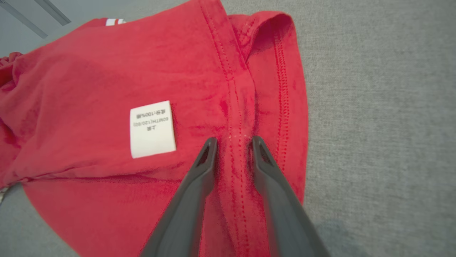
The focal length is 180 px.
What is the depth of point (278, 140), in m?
0.106
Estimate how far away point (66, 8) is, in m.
0.721
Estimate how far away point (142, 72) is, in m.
0.123
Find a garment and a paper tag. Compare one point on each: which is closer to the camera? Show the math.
Garment: pixel (211, 61), depth ≈ 12.5 cm
Paper tag: pixel (152, 141), depth ≈ 10.4 cm
Compare the depths: 10.4 < 12.5
Closer to the camera: paper tag
